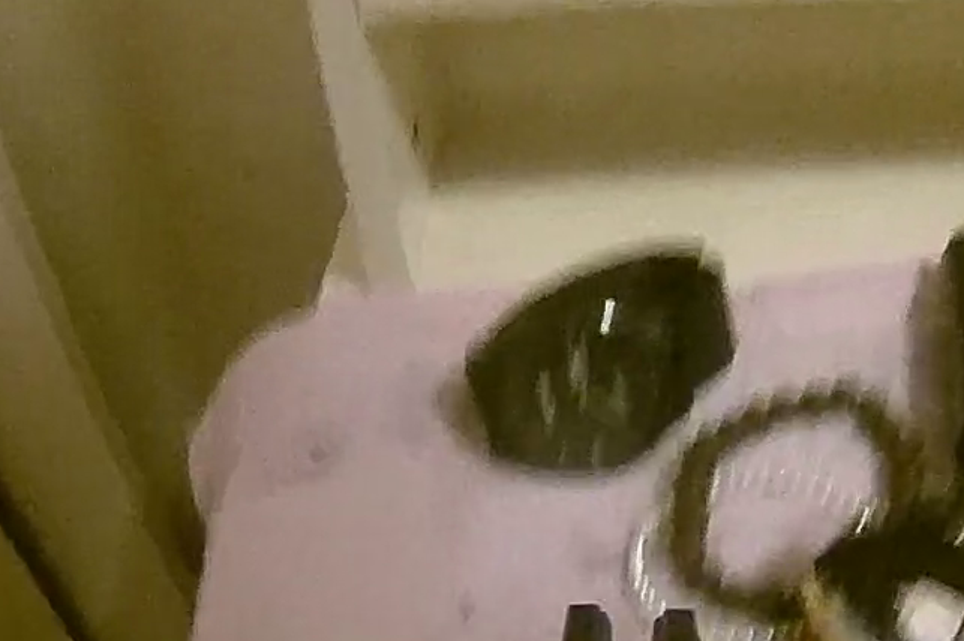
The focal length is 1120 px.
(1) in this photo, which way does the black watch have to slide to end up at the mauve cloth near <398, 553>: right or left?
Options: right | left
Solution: left
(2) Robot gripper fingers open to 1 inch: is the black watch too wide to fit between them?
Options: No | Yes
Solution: Yes
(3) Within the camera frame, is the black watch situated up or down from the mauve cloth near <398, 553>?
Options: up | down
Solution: up
